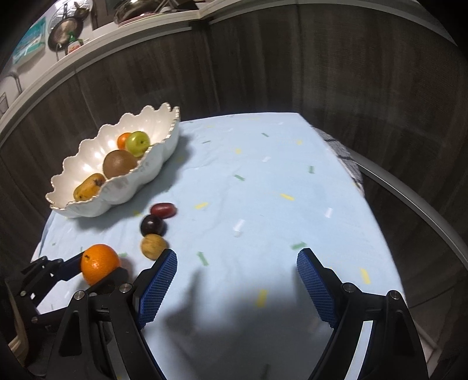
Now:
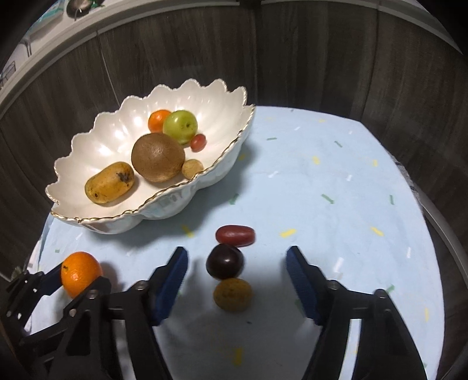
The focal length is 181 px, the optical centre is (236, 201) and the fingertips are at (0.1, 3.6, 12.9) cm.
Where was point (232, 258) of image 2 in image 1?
[155, 221]
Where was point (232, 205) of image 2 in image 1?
[166, 192]
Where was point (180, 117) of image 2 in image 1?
[136, 137]
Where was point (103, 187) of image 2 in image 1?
[85, 191]
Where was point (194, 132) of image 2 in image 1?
[146, 146]
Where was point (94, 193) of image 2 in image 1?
[79, 195]
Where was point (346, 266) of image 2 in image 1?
[246, 226]
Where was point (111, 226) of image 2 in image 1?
[86, 207]
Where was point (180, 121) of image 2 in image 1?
[136, 139]
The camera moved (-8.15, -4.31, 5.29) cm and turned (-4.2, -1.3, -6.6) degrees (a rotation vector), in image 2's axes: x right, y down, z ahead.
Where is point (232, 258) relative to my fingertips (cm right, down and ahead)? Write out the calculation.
Same point in image 1: (155, 221)
Lens distortion: too large to triangulate
Depth ≈ 12.5 cm
Right of the camera ≈ -0.3 cm
Down from the camera ≈ 4.1 cm
From the fingertips = (right, down, depth) − fingertips = (-0.3, 4.1, 12.5) − (0.1, 3.6, 12.9) = (-0.4, 0.5, -0.4) cm
Is that point where the fingertips would close? yes
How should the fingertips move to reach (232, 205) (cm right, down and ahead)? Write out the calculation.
Same point in image 1: (166, 192)
Lens distortion: too large to triangulate
Depth ≈ 17.8 cm
Right of the camera = (x − centre x) × depth ÷ focal length = (232 − 236) × 17.8 ÷ 181 = -0.4 cm
Down from the camera = (y − centre y) × depth ÷ focal length = (205 − 201) × 17.8 ÷ 181 = 0.4 cm
From the fingertips = (right, down, depth) − fingertips = (-0.4, 0.4, 17.8) − (0.1, 3.6, 12.9) = (-0.5, -3.2, 4.9) cm
Is that point where the fingertips would close? no
